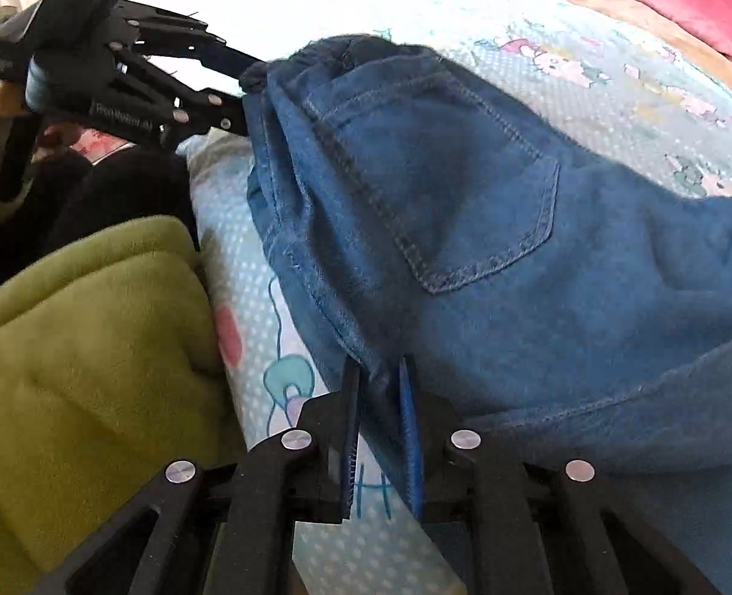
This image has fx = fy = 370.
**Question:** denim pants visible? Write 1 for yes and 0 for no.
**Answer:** 1

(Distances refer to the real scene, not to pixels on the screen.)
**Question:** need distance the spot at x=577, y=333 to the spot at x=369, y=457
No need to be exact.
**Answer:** Around 8 centimetres.

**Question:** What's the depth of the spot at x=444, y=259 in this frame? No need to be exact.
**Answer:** Around 13 centimetres.

